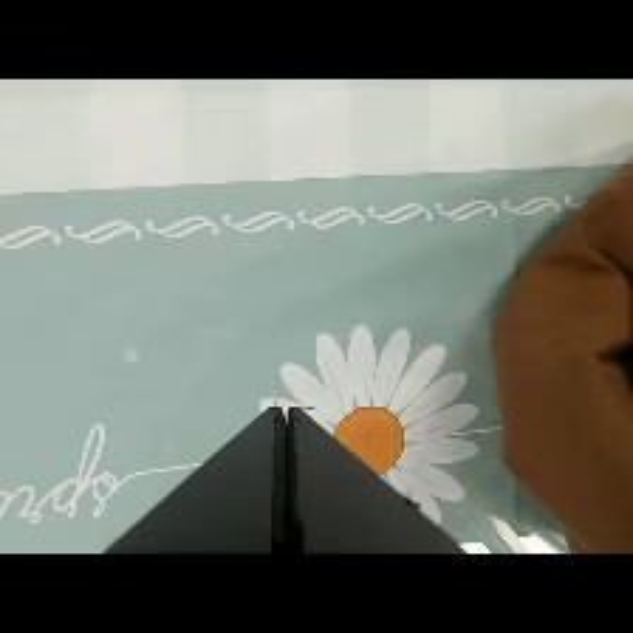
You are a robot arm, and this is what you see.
1. Could you estimate how much farther the surface at (380, 382) is from the camera than the surface at (57, 117) in cm? No need to be exact. Tell me briefly.
Something like 5 cm.
2. What's the straight distance from the surface at (57, 117) over to the surface at (210, 422) in cm? No need to be exact. Tell me briefly.
Just about 15 cm.
3. Would you say the surface at (521, 411) sits under 60 cm away from the camera?
yes
